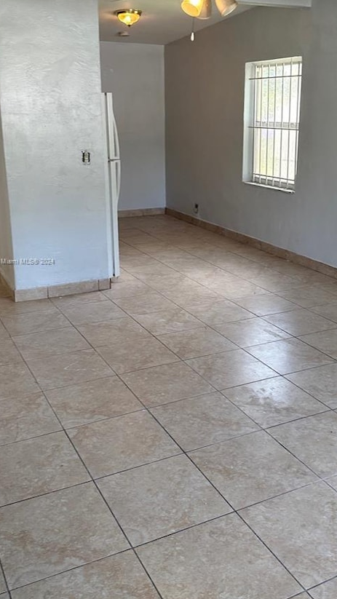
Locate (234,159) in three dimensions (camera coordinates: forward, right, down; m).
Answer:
(6.14, 0.74, -1.57)

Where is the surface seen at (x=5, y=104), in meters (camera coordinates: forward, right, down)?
(3.96, -1.17, -1.40)

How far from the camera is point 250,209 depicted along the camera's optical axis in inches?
236

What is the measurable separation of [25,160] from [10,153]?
0.11 meters

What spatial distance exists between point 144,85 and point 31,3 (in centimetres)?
383

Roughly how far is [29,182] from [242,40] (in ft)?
9.83

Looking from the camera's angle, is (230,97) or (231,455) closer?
(231,455)

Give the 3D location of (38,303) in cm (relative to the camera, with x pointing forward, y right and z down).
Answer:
(444, -102, 2)

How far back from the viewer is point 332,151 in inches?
185

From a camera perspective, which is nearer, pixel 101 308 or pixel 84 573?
pixel 84 573

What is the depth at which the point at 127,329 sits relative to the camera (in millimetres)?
3890

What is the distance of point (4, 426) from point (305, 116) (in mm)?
3768

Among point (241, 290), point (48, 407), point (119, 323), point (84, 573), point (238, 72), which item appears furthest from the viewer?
point (238, 72)

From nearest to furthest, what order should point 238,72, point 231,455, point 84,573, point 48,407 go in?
point 84,573
point 231,455
point 48,407
point 238,72

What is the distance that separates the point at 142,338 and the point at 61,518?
1.69m

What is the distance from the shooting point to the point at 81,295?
15.1 ft

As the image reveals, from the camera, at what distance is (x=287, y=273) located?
5.12 m

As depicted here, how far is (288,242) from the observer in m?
5.47

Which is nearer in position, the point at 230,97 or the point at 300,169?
the point at 300,169

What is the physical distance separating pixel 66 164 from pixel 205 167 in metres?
2.87

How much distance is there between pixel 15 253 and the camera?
4308 millimetres

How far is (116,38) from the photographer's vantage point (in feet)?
22.6

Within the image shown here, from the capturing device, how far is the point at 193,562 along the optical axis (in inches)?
75.8
